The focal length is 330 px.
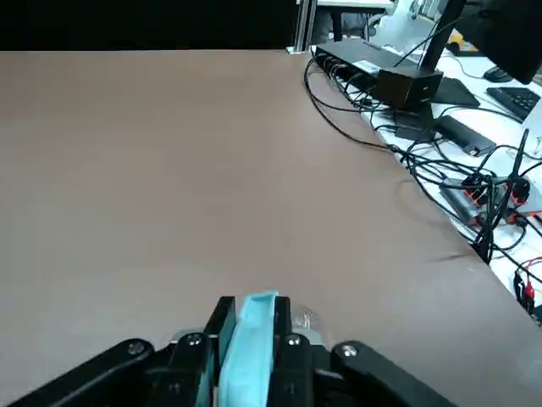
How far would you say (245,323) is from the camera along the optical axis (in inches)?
5.87

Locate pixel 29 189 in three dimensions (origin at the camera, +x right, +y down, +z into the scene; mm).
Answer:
(-392, -30, 525)

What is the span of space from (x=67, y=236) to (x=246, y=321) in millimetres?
423

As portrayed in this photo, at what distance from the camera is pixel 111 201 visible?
523 millimetres

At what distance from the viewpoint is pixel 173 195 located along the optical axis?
21.56 inches

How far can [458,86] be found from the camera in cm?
98.3

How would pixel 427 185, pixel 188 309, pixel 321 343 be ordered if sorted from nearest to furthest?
pixel 321 343 < pixel 188 309 < pixel 427 185

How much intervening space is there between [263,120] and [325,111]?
0.17 m

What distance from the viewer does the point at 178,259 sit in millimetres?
459

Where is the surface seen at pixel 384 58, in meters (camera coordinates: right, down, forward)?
(0.328, -0.436, 0.953)

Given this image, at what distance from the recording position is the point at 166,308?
40.5 cm

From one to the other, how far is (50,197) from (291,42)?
2.859 ft

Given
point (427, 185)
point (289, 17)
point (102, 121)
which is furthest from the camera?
point (289, 17)

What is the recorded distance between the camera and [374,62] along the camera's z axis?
0.93 m

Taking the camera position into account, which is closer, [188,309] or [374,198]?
[188,309]

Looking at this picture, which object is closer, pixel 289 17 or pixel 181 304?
pixel 181 304

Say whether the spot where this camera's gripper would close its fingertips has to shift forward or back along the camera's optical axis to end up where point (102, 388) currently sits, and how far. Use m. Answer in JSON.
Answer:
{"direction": "back", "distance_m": 0.067}

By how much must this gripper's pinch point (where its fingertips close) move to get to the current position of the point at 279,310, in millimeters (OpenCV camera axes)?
(11, -9, -22)

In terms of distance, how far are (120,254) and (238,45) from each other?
2.713 ft

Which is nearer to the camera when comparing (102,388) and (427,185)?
(102,388)

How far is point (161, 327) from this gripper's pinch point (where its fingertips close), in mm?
277

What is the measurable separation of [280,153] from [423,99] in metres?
0.47

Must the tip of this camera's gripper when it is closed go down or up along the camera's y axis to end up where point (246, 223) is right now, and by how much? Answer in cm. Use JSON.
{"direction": "up", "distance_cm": 2.7}

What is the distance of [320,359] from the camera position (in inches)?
4.21

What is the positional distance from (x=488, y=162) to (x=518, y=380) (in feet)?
1.58

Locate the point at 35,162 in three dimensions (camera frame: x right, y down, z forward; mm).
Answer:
(-416, -81, 572)

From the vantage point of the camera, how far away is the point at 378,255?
0.50 metres
